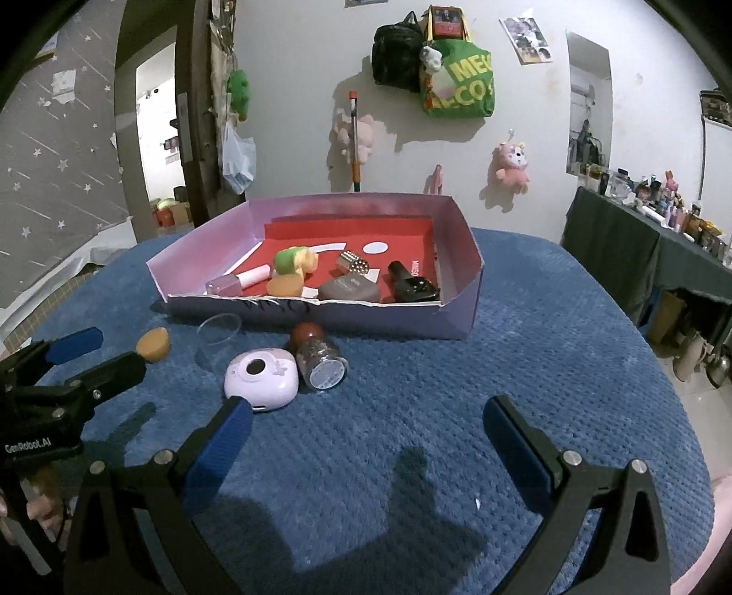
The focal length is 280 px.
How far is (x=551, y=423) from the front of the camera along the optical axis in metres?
0.145

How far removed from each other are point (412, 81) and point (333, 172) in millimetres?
616

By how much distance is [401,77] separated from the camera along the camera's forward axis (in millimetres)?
850

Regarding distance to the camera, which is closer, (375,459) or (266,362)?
(375,459)

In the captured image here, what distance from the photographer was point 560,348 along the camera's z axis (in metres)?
0.202

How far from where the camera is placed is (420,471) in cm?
13.4

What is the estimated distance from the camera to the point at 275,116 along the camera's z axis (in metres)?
1.123

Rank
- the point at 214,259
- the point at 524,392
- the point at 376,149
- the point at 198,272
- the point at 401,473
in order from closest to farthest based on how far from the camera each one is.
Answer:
the point at 401,473
the point at 524,392
the point at 198,272
the point at 214,259
the point at 376,149

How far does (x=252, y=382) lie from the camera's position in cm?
16.1

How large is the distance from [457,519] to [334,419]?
0.309ft

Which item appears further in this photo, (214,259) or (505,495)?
(214,259)

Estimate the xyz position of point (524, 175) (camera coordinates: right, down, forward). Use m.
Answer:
(0.737, -0.663, 1.038)

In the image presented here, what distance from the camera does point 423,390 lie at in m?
0.180

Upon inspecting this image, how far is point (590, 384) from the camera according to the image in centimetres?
16.5

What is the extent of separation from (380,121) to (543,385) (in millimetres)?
1340

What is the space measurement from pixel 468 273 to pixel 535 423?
0.133 metres

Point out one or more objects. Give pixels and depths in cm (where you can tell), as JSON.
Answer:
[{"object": "grey case", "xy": [350, 290], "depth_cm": 24.8}, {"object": "tray", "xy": [457, 293]}, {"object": "black bottle", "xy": [411, 286], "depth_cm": 24.5}, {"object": "green toy", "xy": [293, 261], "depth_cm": 28.0}, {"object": "studded roller", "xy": [353, 262], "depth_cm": 28.8}, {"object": "lilac case", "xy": [261, 377], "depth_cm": 16.4}]

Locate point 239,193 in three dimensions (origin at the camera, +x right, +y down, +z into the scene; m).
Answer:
(-0.477, -0.466, 0.905)
